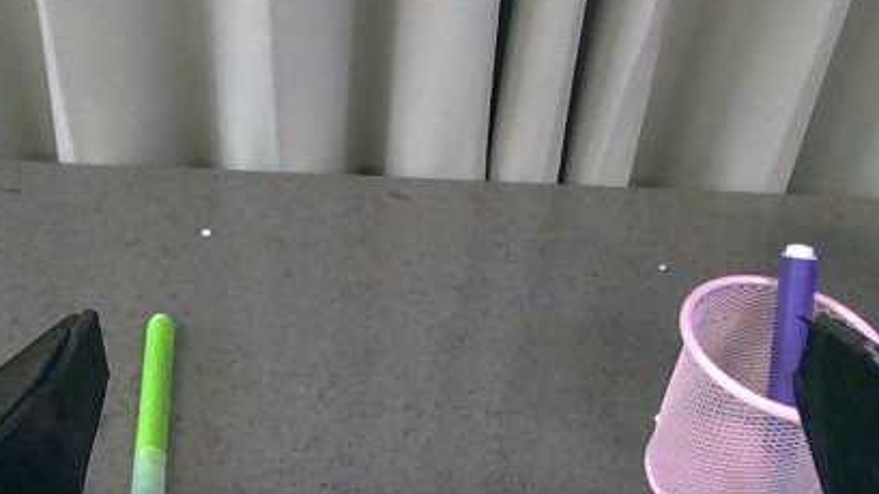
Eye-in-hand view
Input: Compared with the jaws, is the purple pen located at (798,263) on the left or the right? Answer in JSON.
Output: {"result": "right"}
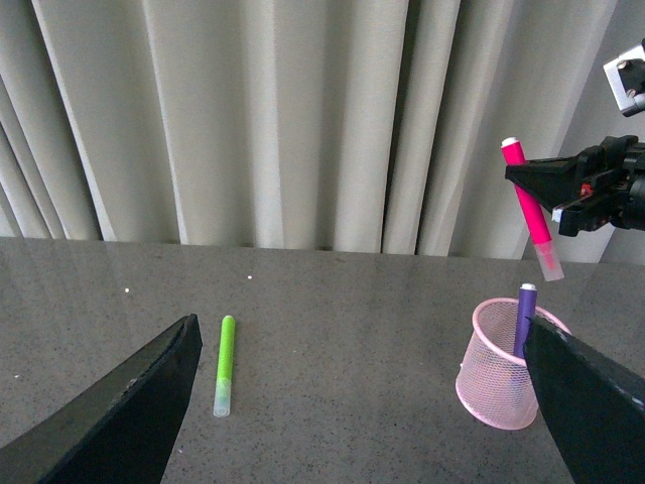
Input: Compared with the jaws, is the pink pen located at (511,148) on the left or the right? Answer in JSON.
Output: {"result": "right"}
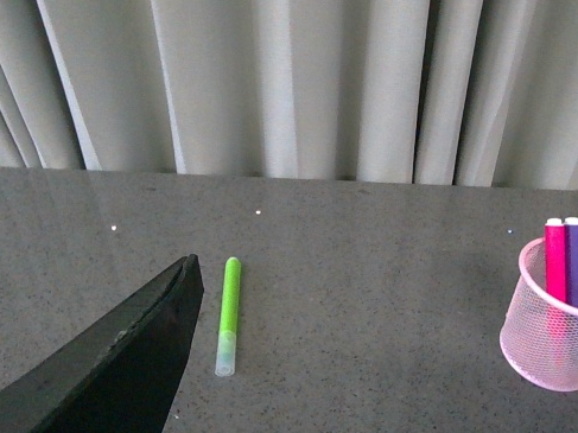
Input: Compared with the jaws, is the purple pen located at (573,228) on the left or the right? Answer in JSON.
Output: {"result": "right"}
